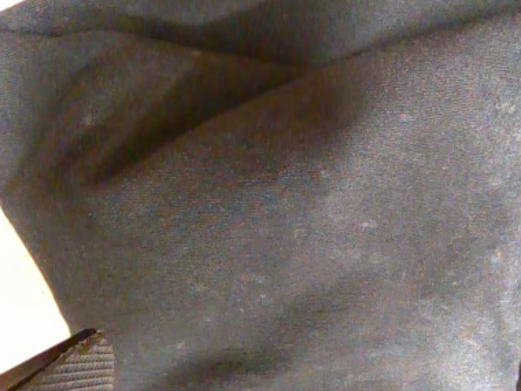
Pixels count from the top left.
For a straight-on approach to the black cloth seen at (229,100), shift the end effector 2.6 centimeters to the left and 3.9 centimeters up.
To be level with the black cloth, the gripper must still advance 6.4 centimeters.
